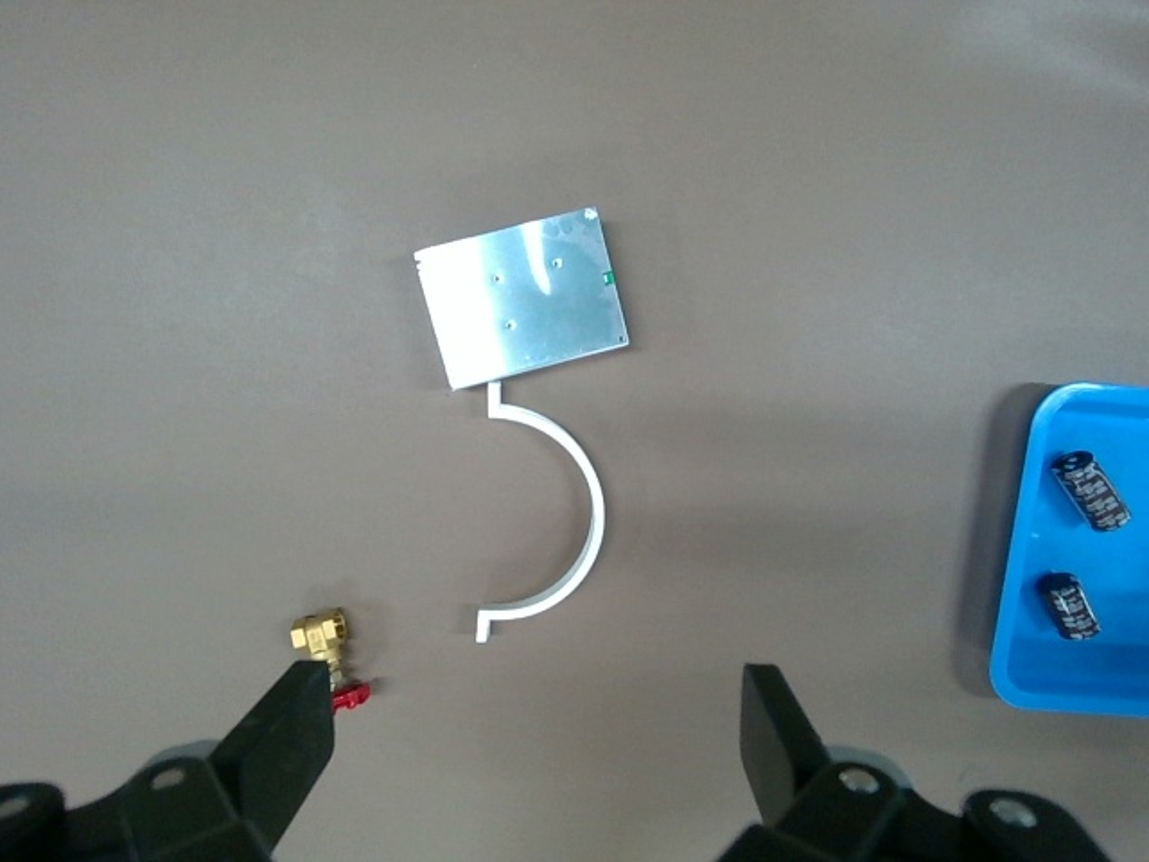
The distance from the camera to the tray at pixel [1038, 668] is 0.572 m.
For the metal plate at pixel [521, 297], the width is 0.129 m.
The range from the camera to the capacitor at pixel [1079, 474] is 0.539 m.
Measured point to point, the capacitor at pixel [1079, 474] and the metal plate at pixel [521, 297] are 0.453 m apart.
